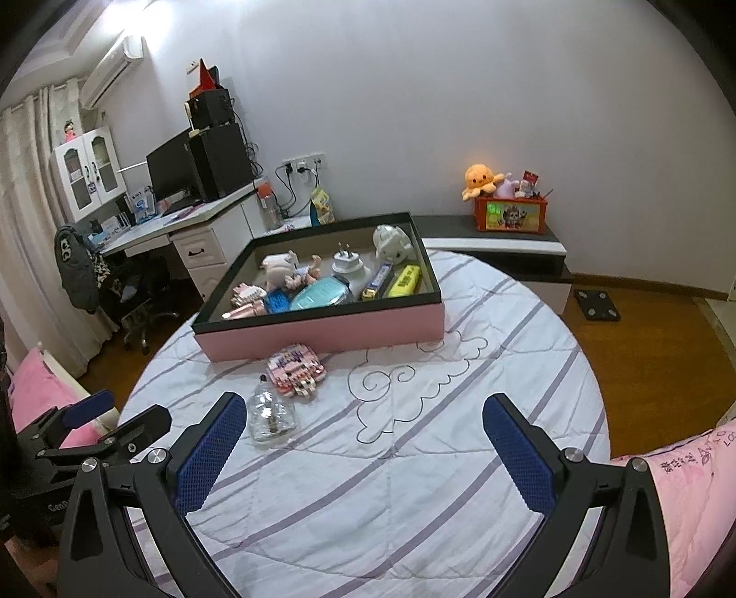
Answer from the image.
distance camera pixel x=246, y=500
Give it in centimeters.

18.2

What's the camera depth reading for the red toy box at x=511, y=213 (centimeters)?

106.4

Which is more close to camera, the bottle at x=270, y=416 or the low cabinet at x=497, y=243?

bottle

Identify whichever of the desk at x=183, y=226 and the block toy at x=296, y=368 lies farther from the camera.

desk

